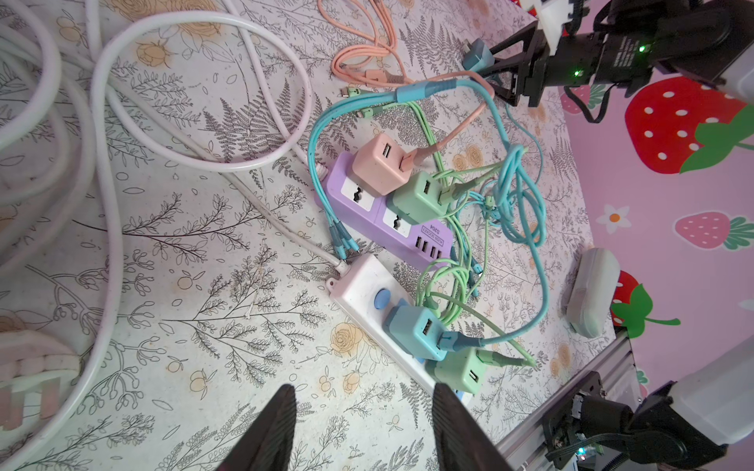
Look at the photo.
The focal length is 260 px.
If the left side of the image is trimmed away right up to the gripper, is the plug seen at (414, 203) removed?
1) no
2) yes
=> 1)
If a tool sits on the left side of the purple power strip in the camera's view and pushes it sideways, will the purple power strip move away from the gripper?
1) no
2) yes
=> 2)
